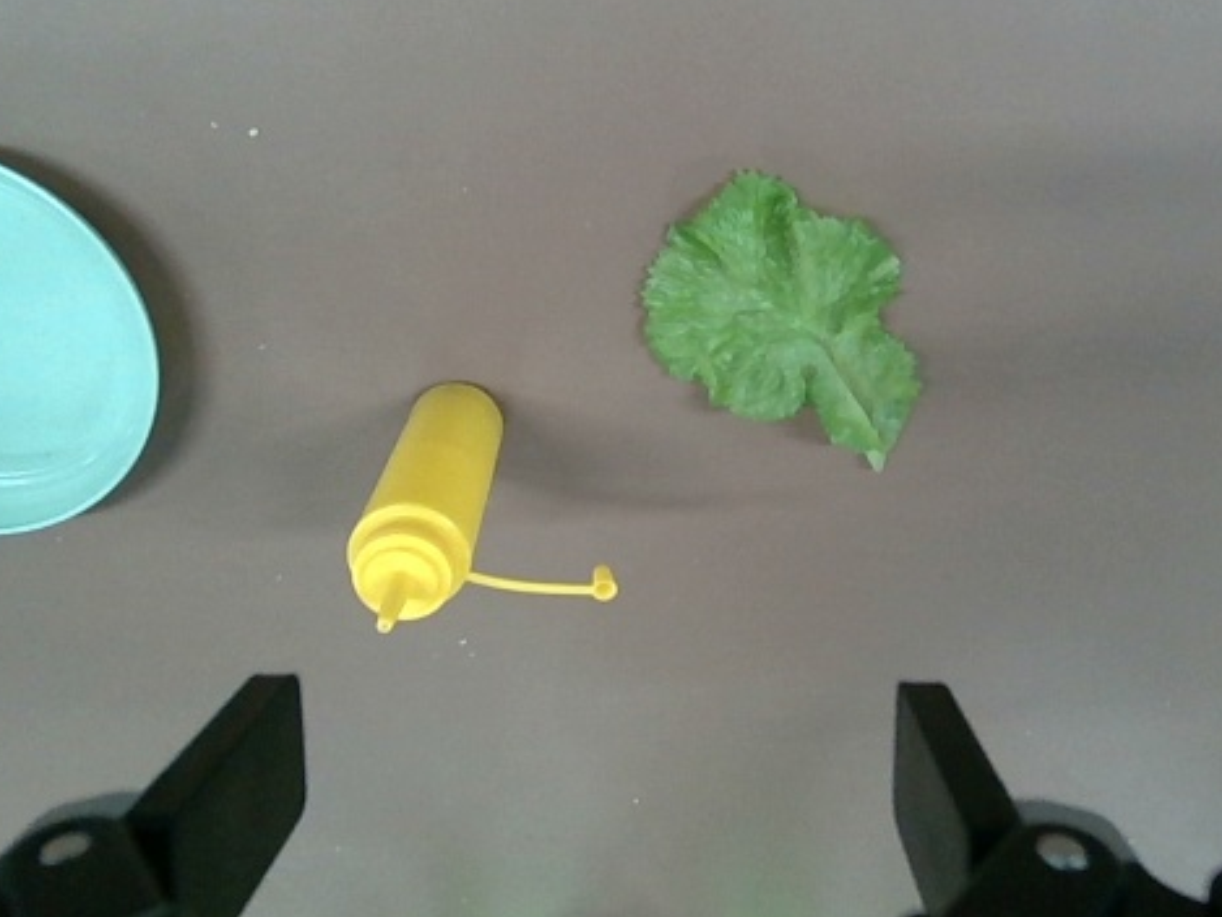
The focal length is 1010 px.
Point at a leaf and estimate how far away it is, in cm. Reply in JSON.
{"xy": [764, 293], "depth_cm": 49.2}
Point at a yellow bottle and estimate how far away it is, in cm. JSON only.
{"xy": [412, 543], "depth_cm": 37.6}
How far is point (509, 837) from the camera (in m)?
0.62
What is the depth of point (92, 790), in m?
0.60
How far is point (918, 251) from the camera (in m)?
0.50
